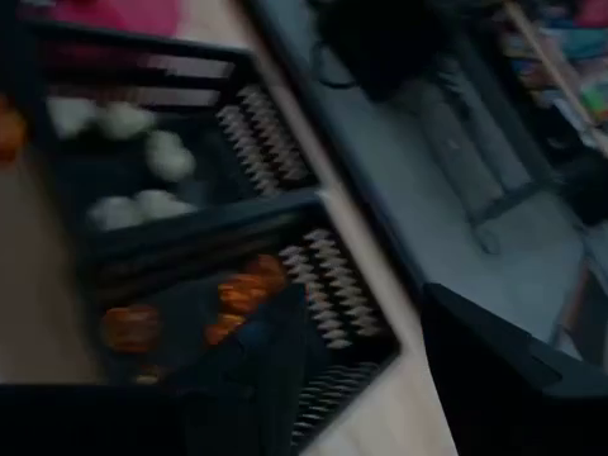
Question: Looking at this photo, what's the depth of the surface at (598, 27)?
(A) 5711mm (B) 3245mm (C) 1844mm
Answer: B

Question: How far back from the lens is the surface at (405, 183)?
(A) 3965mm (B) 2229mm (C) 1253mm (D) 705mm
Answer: B

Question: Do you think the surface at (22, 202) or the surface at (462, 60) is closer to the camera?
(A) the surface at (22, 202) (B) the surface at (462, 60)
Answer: A

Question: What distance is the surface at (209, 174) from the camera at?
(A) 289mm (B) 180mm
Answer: A

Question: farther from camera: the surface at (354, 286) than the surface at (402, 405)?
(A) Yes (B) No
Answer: B

